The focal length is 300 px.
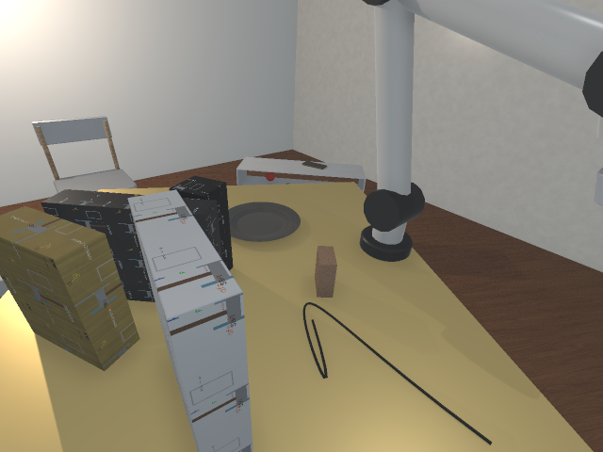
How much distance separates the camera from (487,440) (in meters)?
0.403

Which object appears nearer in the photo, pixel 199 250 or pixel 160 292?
pixel 160 292

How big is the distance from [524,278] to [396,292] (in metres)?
2.074

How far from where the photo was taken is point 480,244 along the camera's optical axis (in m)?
2.532

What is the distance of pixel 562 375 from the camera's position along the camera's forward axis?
151.1 cm

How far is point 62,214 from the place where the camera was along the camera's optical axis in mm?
498

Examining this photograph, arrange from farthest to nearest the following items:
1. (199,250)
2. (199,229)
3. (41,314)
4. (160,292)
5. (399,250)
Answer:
(399,250) > (41,314) > (199,229) > (199,250) > (160,292)

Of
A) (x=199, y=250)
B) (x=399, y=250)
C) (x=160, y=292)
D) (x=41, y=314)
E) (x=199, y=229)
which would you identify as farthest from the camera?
(x=399, y=250)

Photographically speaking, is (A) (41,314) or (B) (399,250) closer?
(A) (41,314)

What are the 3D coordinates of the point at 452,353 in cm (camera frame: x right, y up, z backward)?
(26.1, -22.1, -52.3)

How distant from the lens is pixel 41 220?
0.426m

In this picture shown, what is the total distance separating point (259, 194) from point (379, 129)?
1.650 ft

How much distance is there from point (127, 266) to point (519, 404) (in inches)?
26.57

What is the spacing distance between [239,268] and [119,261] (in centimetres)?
24.0

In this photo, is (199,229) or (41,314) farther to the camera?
(41,314)

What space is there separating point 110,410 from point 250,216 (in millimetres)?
569

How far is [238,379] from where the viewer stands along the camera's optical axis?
0.899ft

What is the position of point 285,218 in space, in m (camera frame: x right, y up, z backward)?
(-0.048, 0.021, -0.887)

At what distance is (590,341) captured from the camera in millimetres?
1705

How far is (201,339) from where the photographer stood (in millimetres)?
226

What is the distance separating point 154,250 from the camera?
0.264 m

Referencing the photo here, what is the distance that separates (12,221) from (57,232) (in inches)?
3.11

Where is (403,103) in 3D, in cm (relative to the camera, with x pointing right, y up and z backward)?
(20.9, 25.2, -62.0)
